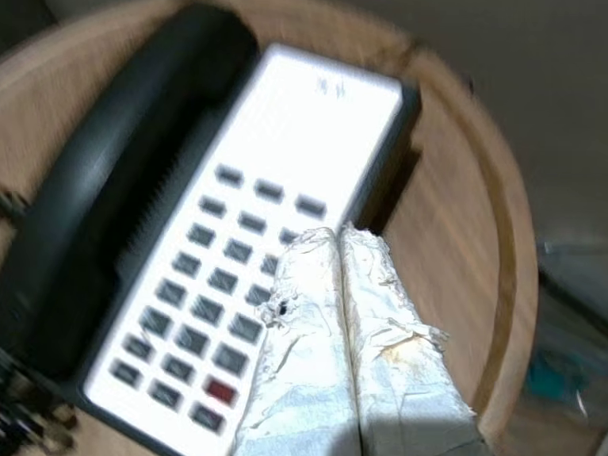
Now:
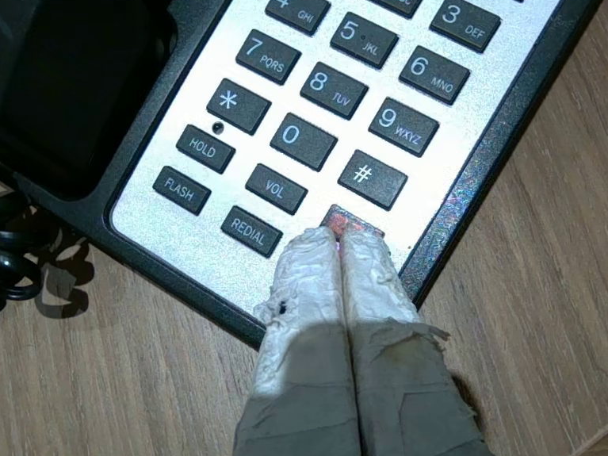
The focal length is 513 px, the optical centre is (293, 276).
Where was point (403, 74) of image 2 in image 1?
[247, 296]
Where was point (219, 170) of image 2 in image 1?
[146, 360]
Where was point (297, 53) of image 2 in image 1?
[186, 290]
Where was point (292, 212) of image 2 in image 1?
[187, 381]
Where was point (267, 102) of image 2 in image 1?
[171, 319]
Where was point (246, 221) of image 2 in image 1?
[162, 389]
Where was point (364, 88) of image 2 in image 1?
[222, 308]
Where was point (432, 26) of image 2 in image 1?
[258, 269]
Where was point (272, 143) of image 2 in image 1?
[174, 342]
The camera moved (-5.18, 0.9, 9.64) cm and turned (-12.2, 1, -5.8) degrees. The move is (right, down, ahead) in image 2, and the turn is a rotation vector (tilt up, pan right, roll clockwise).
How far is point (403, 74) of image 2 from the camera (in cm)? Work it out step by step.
Match in image 1: (247, 296)
Lens distortion: small
Without the rotation = (247, 296) rotated by (12.2, -1, 5.8) degrees = (241, 181)
Parallax in x = 241 - 403 = -162 px
Pixels from centre = 241 - 293 = -52 px
Depth = (focal length * move right - pixels from centre * move ahead) / parallax = (513 * (-5.18) - (-52) * 9.64) / (-162) = (-2657.34 - (-501.28)) / (-162) = -2156.06 / (-162) = 13.3 cm
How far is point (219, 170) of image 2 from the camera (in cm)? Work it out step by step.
Match in image 1: (146, 360)
Lens distortion: small
Without the rotation = (146, 360) rotated by (12.2, -1, 5.8) degrees = (135, 235)
Parallax in x = 135 - 219 = -84 px
Pixels from centre = 135 - 293 = -158 px
Depth = (focal length * move right - pixels from centre * move ahead) / parallax = (513 * (-5.18) - (-158) * 9.64) / (-84) = (-2657.34 - (-1523.12)) / (-84) = -1134.22 / (-84) = 13.5 cm
